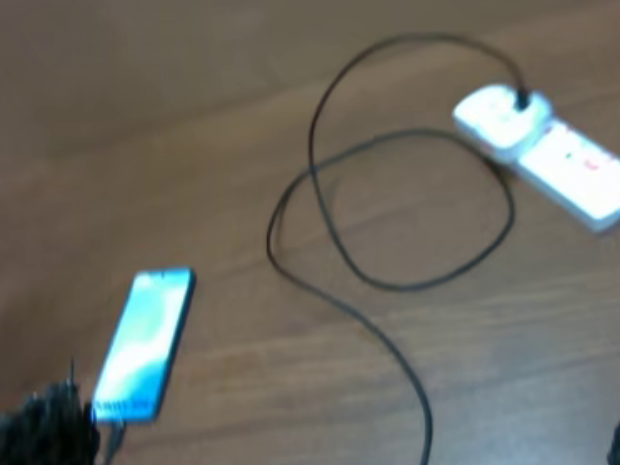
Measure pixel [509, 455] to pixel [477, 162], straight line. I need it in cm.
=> I get 29.0 centimeters.
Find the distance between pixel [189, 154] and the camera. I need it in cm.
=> Pixel [189, 154] sits about 73.3 centimeters away.
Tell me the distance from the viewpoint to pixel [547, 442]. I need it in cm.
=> The camera is 37.9 centimeters from pixel [547, 442].
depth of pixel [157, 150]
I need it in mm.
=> The camera is 765 millimeters from pixel [157, 150].
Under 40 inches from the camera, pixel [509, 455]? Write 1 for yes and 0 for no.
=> 1
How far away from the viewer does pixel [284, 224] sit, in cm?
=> Its depth is about 59.8 centimeters.
